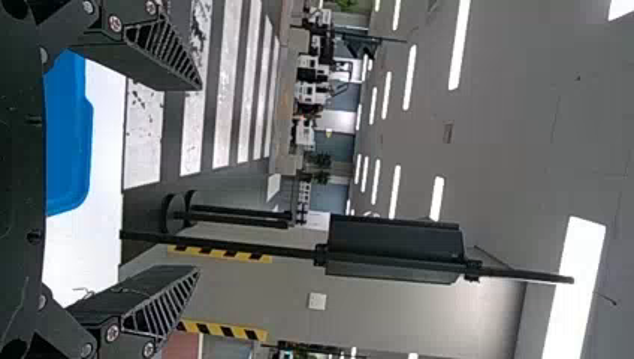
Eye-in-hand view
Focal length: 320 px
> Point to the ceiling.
<507, 135>
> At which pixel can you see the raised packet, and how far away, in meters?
No raised packet in view, so I can't say.
